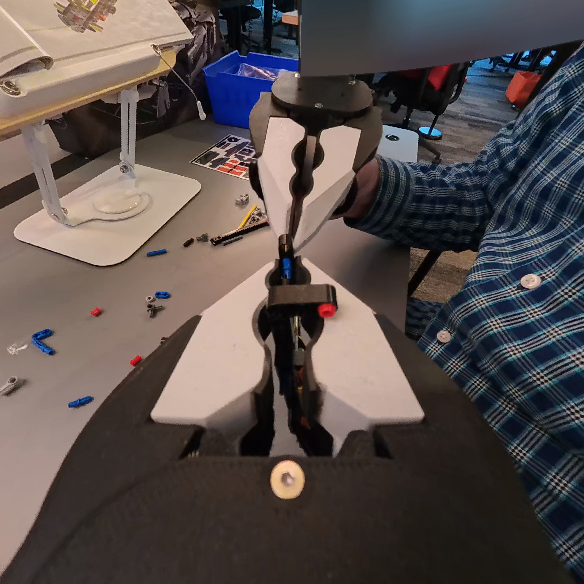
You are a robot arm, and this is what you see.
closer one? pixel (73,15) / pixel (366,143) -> pixel (366,143)
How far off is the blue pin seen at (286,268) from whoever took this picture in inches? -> ~5.1 inches
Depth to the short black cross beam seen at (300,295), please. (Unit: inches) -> ~3.6 inches
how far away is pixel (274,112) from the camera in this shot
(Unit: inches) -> ~7.4 inches
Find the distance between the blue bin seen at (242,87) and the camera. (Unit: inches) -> ~22.2 inches
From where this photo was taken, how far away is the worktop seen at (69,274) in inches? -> ~12.8 inches
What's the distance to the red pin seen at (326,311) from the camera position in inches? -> ~3.6 inches
